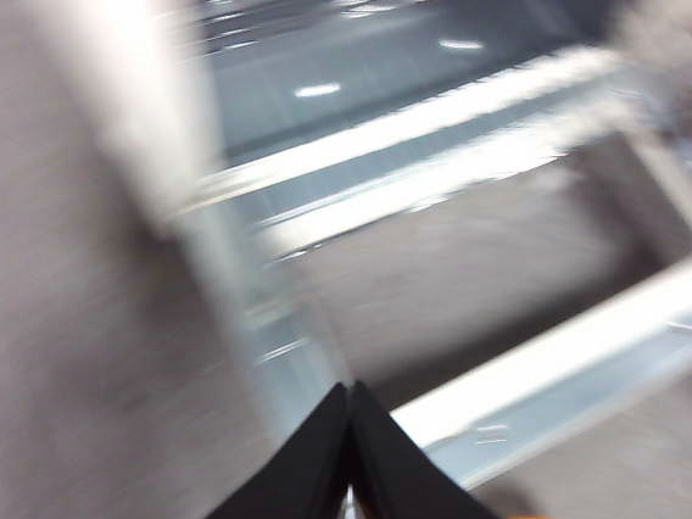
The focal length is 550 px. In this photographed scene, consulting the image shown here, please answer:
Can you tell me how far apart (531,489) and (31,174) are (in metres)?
0.320

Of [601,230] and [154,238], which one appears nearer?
[154,238]

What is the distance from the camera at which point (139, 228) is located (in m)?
0.309

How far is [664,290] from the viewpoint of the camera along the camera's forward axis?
0.934ft

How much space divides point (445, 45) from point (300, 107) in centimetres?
11.0

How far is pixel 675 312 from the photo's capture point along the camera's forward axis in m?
0.281

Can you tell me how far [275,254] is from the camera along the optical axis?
31.4cm

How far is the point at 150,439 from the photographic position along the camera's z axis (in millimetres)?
270

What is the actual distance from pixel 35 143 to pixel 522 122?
30.0cm

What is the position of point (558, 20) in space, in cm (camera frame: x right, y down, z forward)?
(14.5, -16.4, 38.0)

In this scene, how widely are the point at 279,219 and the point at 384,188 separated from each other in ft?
0.222

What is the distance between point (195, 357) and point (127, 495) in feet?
0.229

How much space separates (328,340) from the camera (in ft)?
0.984

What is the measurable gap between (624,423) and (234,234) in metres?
0.242

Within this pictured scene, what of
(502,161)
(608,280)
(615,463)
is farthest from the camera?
(502,161)

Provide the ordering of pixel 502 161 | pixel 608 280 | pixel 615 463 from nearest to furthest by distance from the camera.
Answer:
1. pixel 615 463
2. pixel 608 280
3. pixel 502 161

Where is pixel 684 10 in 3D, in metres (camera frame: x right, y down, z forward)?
(0.200, -0.148, 0.327)

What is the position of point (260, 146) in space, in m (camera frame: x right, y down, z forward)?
(-0.051, -0.068, 0.333)

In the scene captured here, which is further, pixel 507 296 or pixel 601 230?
pixel 601 230

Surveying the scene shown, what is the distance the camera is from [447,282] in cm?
32.2

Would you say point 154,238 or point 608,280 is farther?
point 608,280

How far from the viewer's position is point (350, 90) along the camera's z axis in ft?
1.175

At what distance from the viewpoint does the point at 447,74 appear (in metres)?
0.366
